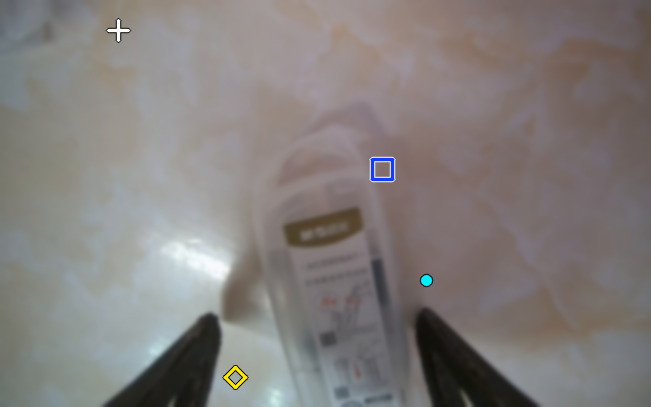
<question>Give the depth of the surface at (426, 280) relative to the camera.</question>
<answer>92 mm</answer>
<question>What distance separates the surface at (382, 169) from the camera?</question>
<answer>85 mm</answer>
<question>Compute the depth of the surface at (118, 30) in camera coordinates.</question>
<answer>79 mm</answer>
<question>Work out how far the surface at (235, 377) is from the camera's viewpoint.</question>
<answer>108 mm</answer>
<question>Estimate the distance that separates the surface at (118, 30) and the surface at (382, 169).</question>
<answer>103 mm</answer>
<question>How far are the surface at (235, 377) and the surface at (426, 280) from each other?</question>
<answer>98 mm</answer>
